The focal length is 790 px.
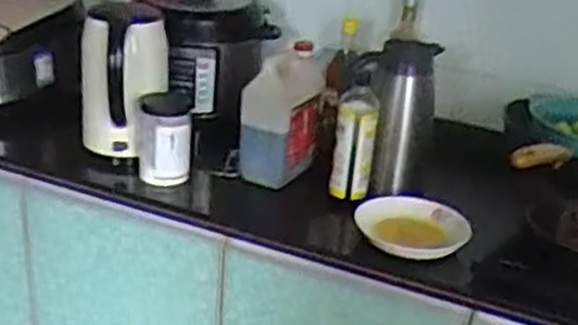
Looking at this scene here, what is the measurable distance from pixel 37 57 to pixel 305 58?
0.501 metres

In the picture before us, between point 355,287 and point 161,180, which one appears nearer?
point 355,287

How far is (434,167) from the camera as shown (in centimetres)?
143.8

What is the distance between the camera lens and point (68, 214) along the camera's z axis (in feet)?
4.539

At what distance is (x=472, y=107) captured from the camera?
5.527ft

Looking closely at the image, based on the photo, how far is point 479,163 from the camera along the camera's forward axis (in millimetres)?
1464

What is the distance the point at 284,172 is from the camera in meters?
1.391

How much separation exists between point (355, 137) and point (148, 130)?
0.337 m

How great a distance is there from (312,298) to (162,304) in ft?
0.970

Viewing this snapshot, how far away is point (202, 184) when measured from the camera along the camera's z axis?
1.429 meters

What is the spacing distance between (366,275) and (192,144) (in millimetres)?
386

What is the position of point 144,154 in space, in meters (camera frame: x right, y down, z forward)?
(-0.240, -0.012, 1.328)

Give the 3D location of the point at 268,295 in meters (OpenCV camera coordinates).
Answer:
(-0.034, 0.223, 1.310)

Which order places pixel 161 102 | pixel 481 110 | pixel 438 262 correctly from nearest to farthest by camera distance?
pixel 438 262 → pixel 161 102 → pixel 481 110

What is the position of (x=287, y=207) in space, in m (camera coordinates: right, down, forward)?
(-0.002, 0.083, 1.436)

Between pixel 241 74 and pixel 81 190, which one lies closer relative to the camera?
pixel 81 190

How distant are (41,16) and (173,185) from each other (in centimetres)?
48.9

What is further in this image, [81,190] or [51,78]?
[51,78]

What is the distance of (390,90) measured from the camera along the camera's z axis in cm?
131.9

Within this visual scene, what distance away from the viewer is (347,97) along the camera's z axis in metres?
1.314

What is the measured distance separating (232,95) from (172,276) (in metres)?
0.347

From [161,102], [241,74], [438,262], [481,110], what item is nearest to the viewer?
[438,262]

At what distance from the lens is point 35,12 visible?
5.130 ft
